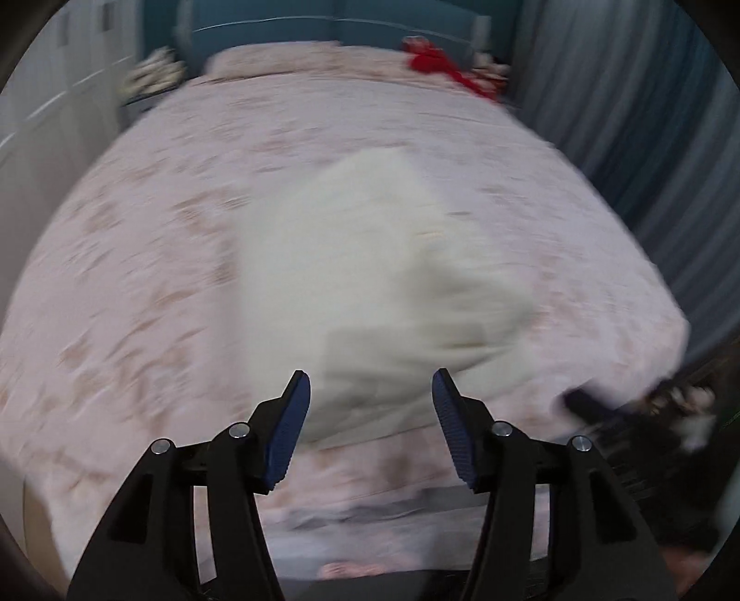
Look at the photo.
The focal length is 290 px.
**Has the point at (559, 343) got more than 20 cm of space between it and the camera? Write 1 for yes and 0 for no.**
1

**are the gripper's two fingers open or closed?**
open, with a gap between them

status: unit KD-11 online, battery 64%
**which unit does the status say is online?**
KD-11

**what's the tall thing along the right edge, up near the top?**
it's a grey-blue curtain hanging in folds.

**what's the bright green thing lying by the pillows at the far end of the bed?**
it's red, not green

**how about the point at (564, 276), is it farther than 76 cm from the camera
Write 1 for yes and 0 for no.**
0

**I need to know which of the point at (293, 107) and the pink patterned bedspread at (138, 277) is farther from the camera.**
The point at (293, 107).

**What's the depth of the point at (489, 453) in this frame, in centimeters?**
6.6 cm.

